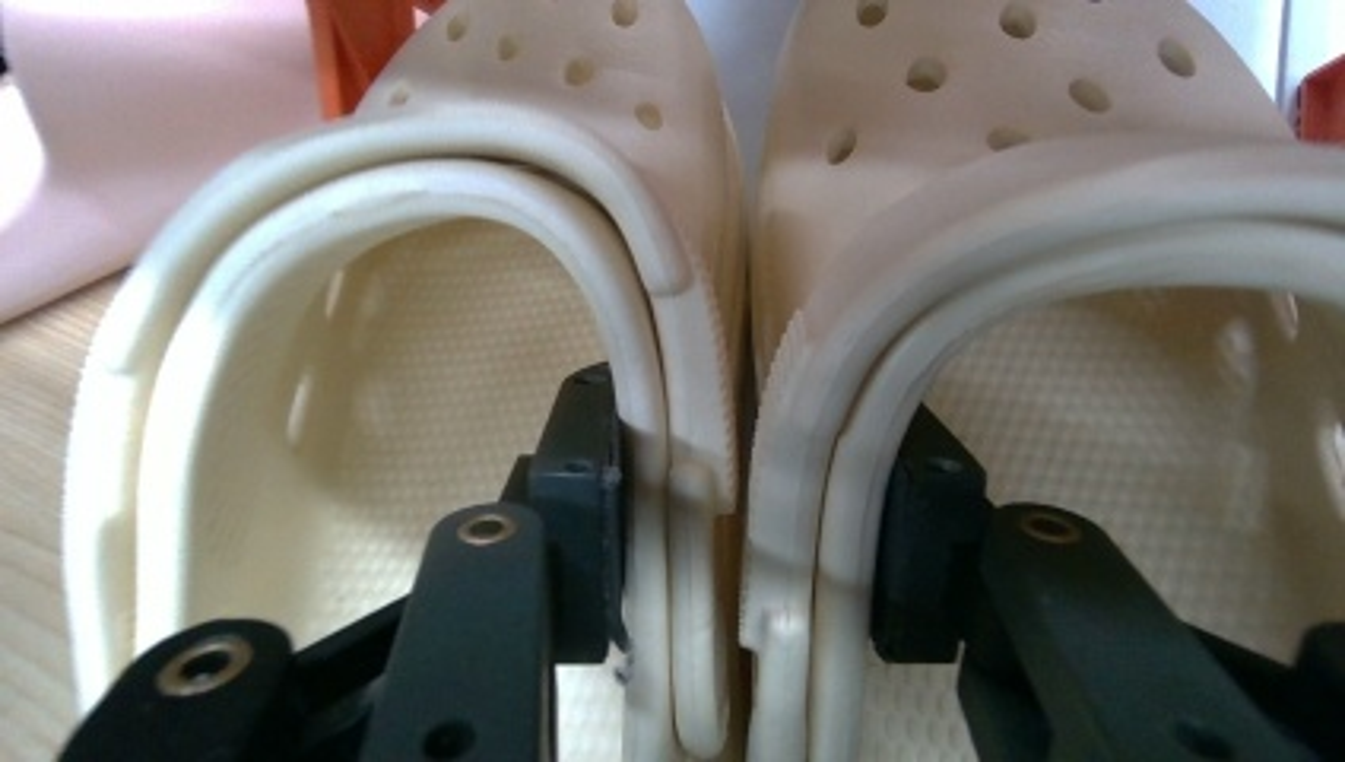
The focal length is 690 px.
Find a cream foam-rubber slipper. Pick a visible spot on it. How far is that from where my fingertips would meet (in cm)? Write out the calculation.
Where the fingertips would meet: pixel (725, 420), depth ≈ 11.2 cm
Cream foam-rubber slipper: pixel (474, 242), depth ≈ 17.1 cm
Forward = object depth - fingertip depth = 17.1 - 11.2 = 5.9 cm
Right of the fingertips ≈ -5.8 cm
Down from the fingertips ≈ -4.1 cm
Straight-line distance = sqrt(forward^2 + right^2 + down^2) = sqrt(5.9^2 + (-5.8)^2 + (-4.1)^2) = 9.2 cm
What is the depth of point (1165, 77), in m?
0.102
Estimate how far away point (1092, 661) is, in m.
0.053
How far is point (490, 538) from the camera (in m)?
0.070
